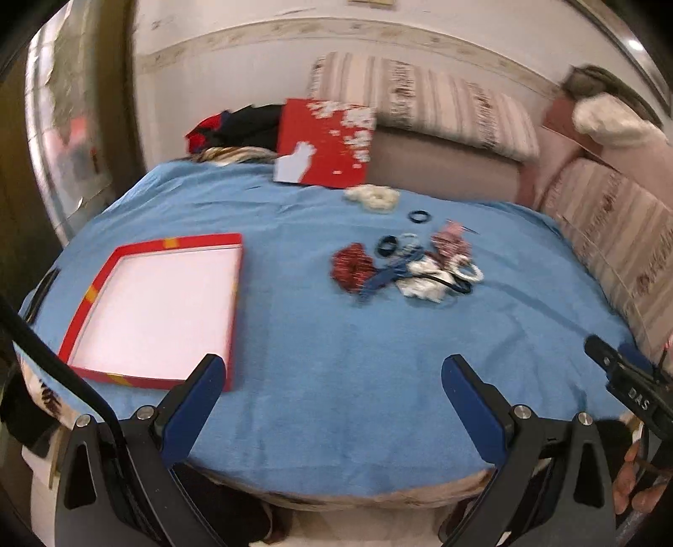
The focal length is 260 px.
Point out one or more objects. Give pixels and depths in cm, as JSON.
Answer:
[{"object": "white floor", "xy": [160, 312], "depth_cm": 30.2}]

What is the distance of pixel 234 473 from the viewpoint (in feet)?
0.636

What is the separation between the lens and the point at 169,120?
0.866m

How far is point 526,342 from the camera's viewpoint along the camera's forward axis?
12.46 inches

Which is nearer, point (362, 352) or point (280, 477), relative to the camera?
point (280, 477)

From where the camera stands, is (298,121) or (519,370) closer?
(519,370)

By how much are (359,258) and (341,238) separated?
0.087 metres

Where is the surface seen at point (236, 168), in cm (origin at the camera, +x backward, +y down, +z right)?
(-67.0, -33.5, -28.7)

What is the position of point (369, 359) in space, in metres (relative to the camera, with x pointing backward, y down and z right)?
(-0.293, 0.092, 0.042)

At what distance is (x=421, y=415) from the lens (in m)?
0.243

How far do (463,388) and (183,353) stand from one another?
0.974ft

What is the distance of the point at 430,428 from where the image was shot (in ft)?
0.758

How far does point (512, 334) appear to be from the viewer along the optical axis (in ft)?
1.080

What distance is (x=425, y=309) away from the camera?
1.184ft

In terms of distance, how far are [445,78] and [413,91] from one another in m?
0.177

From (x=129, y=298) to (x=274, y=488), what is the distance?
336 millimetres

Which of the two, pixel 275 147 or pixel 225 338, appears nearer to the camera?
pixel 225 338

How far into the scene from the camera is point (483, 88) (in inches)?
23.46
